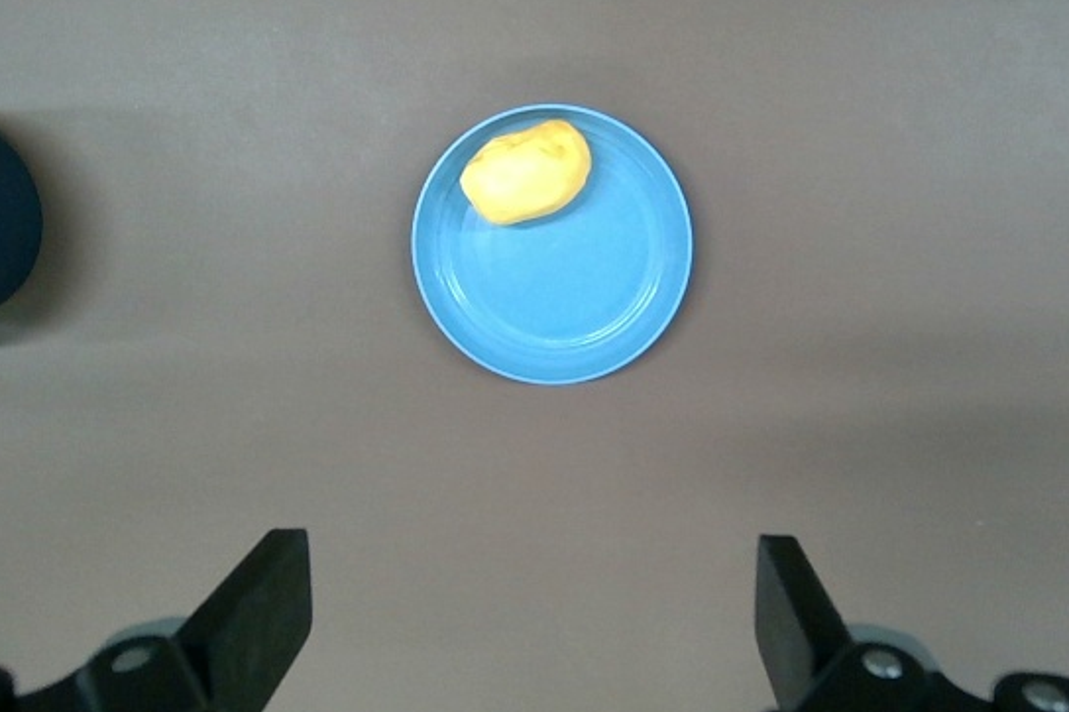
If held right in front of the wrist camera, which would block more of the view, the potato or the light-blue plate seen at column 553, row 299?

the light-blue plate

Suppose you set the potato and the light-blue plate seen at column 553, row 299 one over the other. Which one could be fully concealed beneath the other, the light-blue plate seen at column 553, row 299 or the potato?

the potato

